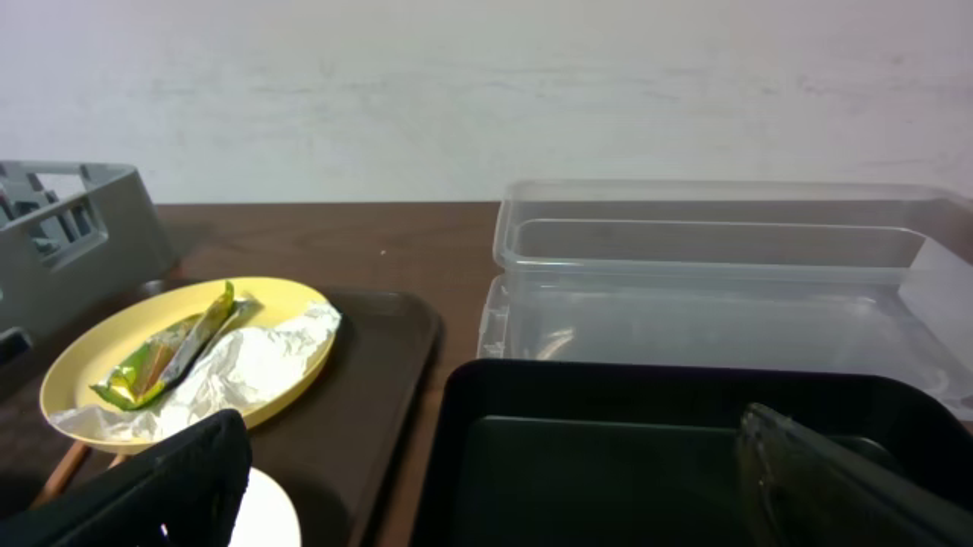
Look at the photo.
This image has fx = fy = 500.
Along where the gripper points, the separation between its tips and the black tray located at 583,461 is 5.6 in.
Aligning the claw with the black tray located at 583,461 in the gripper's own frame takes 2.3 in right and 5.8 in down.
Compared with the fingertips, the plate located at 107,344 sits off to the side by 11.0 in left.
Projected onto the approach axis, the distance from the fingertips to the plate located at 107,344 comes to 9.2 in.
